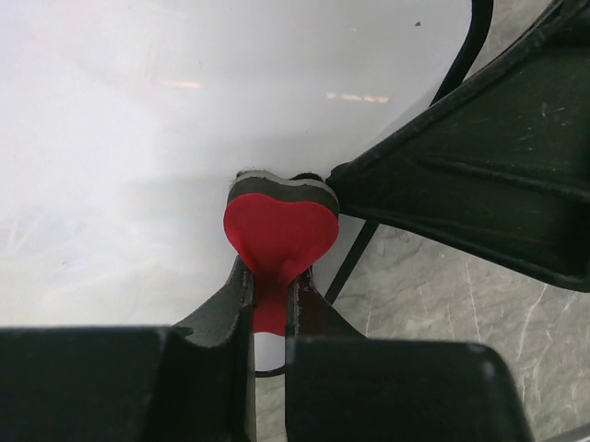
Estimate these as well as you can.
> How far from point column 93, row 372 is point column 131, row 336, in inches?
0.2 inches
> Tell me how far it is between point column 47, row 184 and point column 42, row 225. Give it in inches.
0.9 inches
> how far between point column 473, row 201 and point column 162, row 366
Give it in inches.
3.9 inches
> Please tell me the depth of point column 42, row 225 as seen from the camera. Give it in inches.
8.0 inches
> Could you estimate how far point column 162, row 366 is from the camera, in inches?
1.4 inches
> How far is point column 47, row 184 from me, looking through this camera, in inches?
8.0 inches
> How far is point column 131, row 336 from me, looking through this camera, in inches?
1.4 inches
